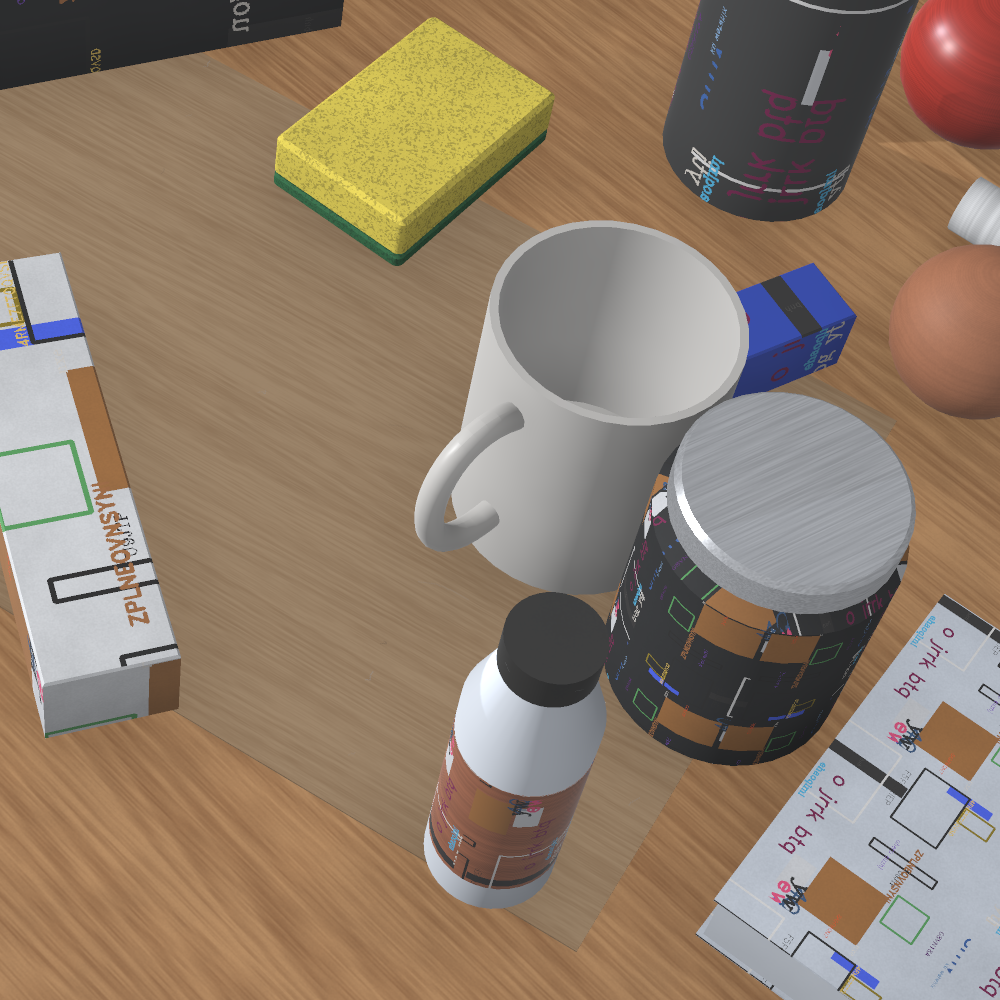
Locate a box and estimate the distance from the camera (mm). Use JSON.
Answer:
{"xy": [73, 521], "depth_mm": 720}

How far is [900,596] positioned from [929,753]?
85 millimetres

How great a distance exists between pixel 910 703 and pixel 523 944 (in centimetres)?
15.6

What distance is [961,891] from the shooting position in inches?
27.49

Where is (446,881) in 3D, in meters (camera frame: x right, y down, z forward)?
(-0.017, 0.122, 0.697)

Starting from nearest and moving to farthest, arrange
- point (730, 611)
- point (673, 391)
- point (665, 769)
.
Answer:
point (730, 611) < point (665, 769) < point (673, 391)

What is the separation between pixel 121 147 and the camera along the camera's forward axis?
0.86 meters

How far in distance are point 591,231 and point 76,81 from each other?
25.9cm

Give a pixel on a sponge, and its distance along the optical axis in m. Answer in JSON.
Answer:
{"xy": [413, 140], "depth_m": 0.854}

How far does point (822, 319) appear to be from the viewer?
825 mm

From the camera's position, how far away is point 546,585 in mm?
771

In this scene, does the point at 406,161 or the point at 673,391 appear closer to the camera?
the point at 673,391

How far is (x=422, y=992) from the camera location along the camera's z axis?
681 mm

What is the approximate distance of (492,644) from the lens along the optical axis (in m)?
0.76

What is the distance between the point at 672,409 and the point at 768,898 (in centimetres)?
19.2

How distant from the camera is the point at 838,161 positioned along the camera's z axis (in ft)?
2.85

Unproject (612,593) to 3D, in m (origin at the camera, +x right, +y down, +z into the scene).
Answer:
(0.040, 0.033, 0.777)

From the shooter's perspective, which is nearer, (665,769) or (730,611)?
(730,611)

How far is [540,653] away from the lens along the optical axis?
0.60 meters
